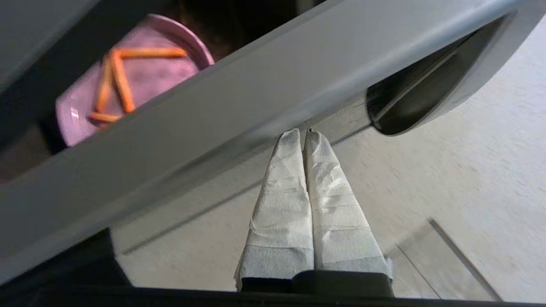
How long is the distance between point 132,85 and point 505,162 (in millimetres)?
489

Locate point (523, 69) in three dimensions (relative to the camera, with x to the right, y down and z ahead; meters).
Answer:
(0.327, -0.111, 0.353)

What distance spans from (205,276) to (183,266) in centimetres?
3.4

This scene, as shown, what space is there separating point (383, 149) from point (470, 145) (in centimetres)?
11.1

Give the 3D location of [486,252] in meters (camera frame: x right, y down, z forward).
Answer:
(0.269, 0.123, 0.341)

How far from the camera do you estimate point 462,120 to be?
1.173 ft

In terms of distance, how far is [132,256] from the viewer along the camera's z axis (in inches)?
15.22

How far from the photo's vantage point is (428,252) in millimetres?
350

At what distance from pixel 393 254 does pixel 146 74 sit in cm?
39.5

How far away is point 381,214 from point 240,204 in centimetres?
18.8

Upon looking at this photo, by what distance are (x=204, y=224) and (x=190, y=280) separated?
3.06 inches

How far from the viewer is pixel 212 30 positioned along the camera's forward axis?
355mm

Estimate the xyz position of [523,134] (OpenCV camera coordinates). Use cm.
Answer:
(32.3, -2.6, 34.9)

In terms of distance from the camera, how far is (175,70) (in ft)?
1.147

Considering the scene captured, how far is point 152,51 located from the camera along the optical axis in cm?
34.9

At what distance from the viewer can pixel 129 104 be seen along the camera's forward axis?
34.8cm

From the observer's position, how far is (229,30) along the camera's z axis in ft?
1.160

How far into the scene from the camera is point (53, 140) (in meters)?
0.375
